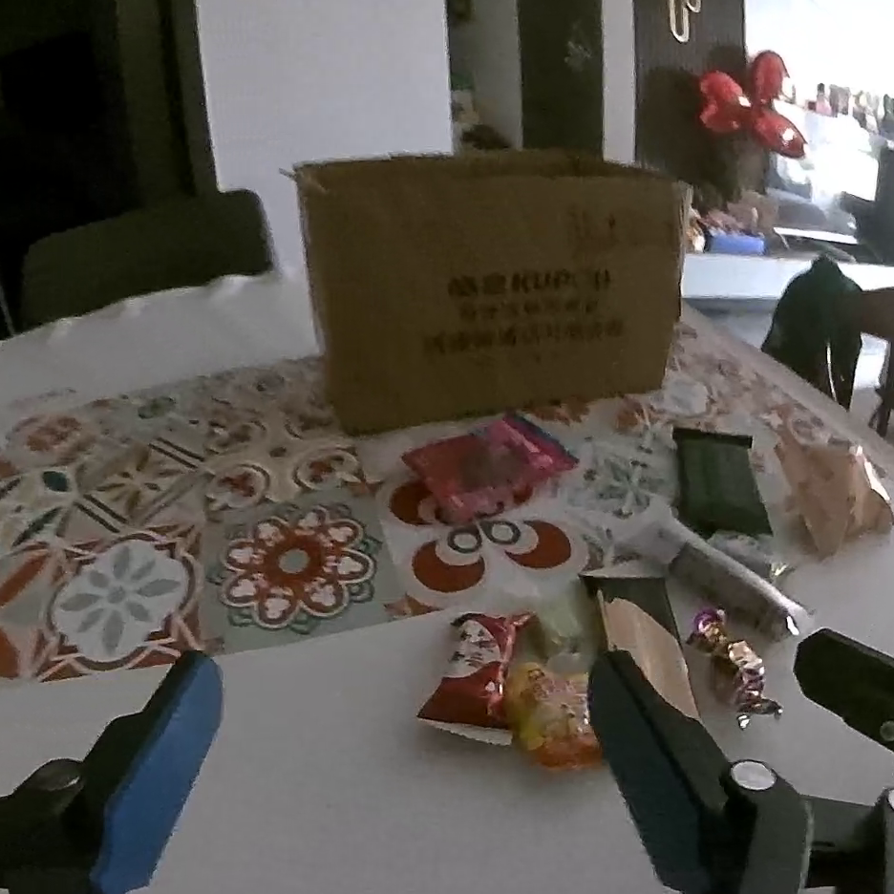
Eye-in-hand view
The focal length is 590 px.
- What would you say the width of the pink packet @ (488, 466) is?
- roughly 4.5 centimetres
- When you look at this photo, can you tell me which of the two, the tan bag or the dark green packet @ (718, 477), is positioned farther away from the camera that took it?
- the dark green packet
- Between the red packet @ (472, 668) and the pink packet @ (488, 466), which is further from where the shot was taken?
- the pink packet
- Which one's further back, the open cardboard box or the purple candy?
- the open cardboard box
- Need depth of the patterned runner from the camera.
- roughly 29.5 centimetres
